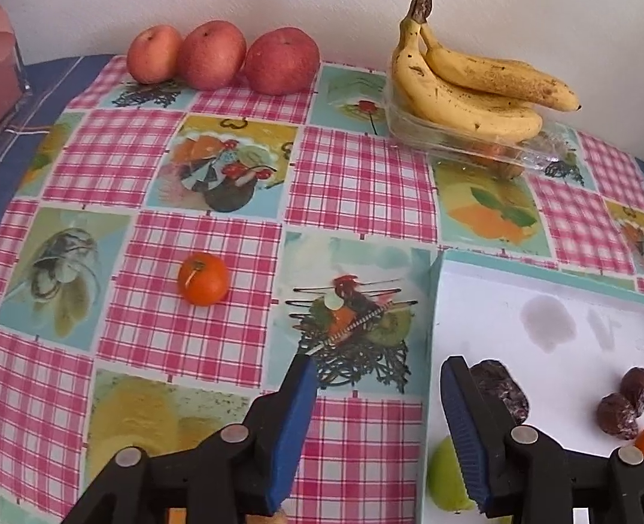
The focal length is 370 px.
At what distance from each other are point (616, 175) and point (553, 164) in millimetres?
127

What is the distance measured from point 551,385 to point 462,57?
11.41 inches

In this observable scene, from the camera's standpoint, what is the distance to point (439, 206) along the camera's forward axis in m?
0.294

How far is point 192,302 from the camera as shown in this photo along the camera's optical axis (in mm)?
227

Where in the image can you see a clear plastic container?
(489, 148)

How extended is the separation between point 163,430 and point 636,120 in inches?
26.10

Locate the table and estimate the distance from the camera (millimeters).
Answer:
(142, 181), 280 millimeters

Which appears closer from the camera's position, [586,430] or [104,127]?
[586,430]

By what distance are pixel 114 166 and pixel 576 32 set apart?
0.516m

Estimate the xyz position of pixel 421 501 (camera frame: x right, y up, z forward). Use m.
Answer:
(0.051, -0.134, 0.168)

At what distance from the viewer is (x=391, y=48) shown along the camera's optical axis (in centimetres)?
37.3

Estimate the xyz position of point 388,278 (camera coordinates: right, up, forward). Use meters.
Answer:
(0.048, -0.012, 0.263)

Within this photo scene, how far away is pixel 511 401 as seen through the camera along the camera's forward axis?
19.6 centimetres

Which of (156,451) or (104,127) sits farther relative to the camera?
(104,127)

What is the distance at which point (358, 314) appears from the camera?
24.9cm

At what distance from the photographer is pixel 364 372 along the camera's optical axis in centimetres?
23.0

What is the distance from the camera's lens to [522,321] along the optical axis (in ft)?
0.824

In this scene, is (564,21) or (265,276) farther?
(564,21)

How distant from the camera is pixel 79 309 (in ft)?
0.745
